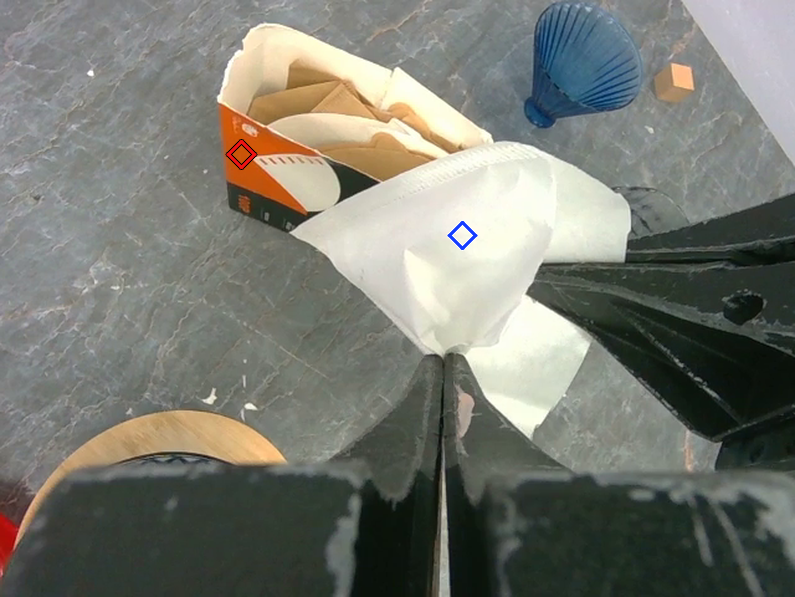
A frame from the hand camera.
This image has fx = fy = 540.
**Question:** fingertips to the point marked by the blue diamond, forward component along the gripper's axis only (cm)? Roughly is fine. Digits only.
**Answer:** 3

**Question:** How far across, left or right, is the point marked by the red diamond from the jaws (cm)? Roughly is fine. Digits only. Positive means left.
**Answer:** +11

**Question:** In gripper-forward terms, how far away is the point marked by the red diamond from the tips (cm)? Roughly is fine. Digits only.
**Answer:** 17

